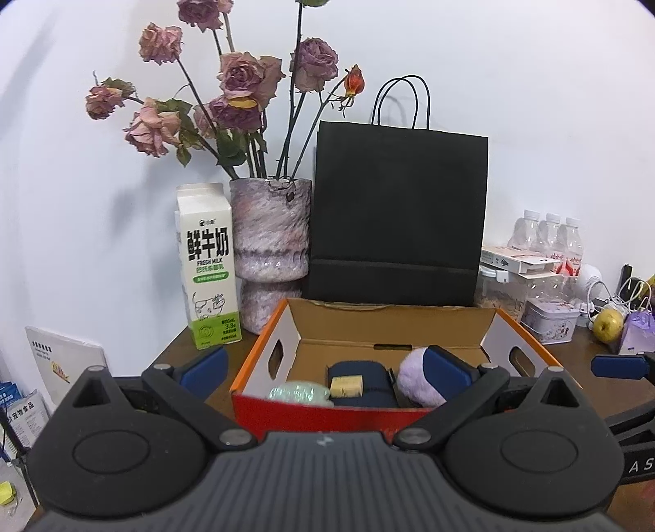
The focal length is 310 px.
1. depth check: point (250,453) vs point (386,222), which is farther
point (386,222)
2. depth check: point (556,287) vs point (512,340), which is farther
point (556,287)
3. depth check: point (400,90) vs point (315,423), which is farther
point (400,90)
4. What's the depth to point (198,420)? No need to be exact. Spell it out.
six centimetres
